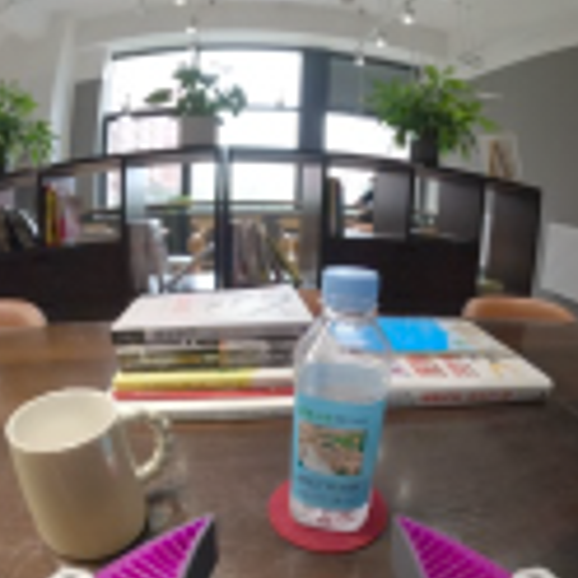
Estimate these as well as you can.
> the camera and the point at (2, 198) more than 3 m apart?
No.
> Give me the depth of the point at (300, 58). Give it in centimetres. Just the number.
542.1
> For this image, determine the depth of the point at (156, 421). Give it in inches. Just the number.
11.0
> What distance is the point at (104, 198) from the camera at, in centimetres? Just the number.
565.9
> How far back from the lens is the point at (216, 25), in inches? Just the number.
187.9
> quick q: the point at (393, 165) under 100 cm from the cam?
No.
